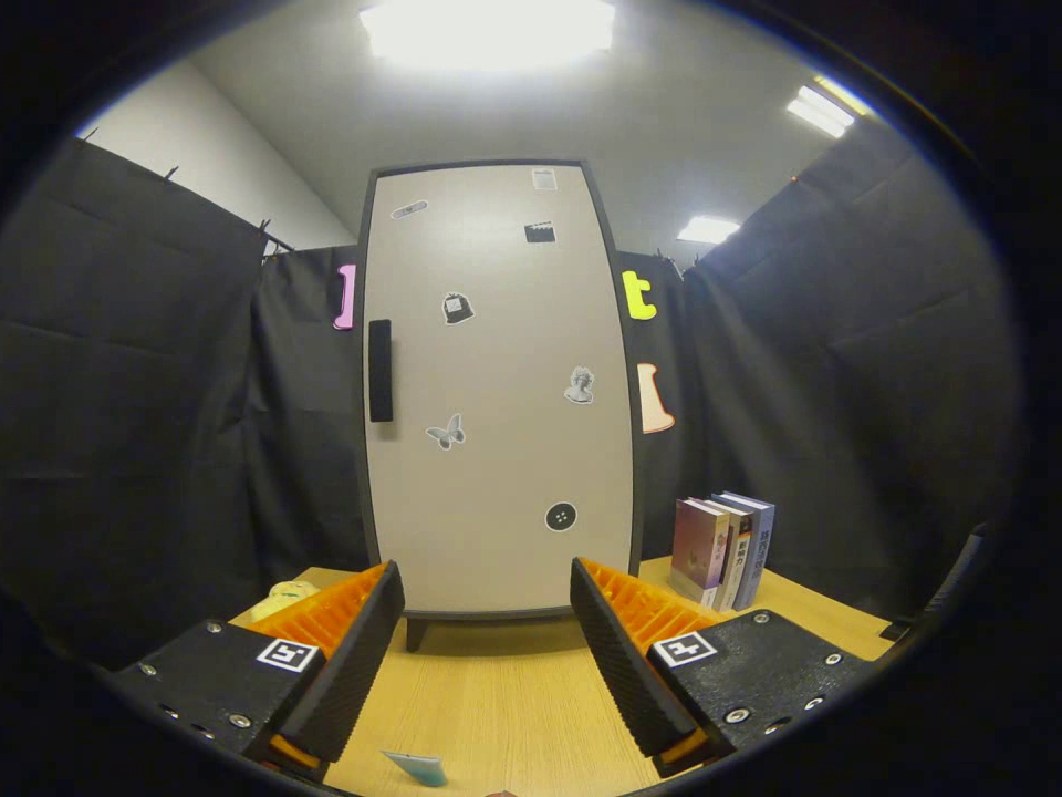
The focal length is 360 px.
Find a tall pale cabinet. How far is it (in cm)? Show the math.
Location: (498, 387)
Edge pixels: (365, 400), (635, 378)
Size in the image = √((635 - 365)² + (400 - 378)²) = 271 px
Physical size ≈ 33.9 cm
Depth = focal length · physical size / size in the image = 360 · 33.9 / 271 = 45.0 cm
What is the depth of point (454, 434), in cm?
43.4
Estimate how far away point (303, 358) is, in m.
1.176
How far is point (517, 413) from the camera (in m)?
0.434
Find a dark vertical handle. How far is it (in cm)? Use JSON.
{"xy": [379, 371], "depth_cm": 42.7}
